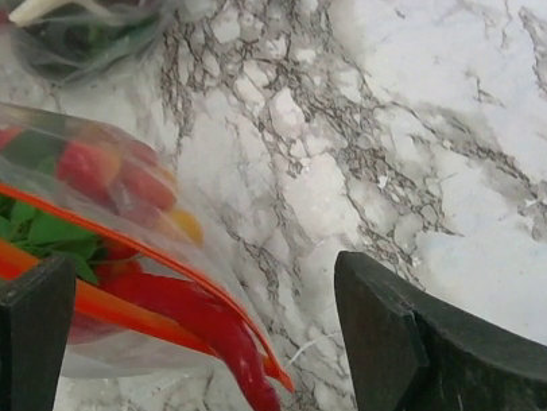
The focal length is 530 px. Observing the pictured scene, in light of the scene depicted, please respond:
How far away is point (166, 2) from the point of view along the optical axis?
0.42 metres

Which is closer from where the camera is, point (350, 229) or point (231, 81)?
point (350, 229)

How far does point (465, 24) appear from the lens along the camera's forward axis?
1.222 feet

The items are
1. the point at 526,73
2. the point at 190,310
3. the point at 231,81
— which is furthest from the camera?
the point at 231,81

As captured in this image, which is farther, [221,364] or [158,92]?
[158,92]

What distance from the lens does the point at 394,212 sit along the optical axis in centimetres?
34.3

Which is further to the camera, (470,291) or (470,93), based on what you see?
(470,93)

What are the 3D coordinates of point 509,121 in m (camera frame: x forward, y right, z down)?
(0.346, 0.149, -0.053)

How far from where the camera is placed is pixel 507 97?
0.35 metres

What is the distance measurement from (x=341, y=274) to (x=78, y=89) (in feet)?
1.15

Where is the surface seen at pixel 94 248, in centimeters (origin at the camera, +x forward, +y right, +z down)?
(20.5, -7.1, 1.7)

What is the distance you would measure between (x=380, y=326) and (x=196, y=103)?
12.38 inches

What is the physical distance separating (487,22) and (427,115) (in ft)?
0.26

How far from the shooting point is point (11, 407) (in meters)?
0.10

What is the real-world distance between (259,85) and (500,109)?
16.3cm

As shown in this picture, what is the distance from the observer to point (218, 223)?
1.195 ft

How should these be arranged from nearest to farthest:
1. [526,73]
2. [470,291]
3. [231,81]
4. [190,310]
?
[190,310], [470,291], [526,73], [231,81]

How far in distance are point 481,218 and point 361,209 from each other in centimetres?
7.1

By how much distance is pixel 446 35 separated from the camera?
1.224ft

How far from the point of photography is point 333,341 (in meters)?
0.33

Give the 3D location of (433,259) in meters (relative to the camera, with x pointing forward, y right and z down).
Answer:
(0.330, 0.096, 0.032)

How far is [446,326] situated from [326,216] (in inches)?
10.18

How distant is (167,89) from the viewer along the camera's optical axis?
406mm
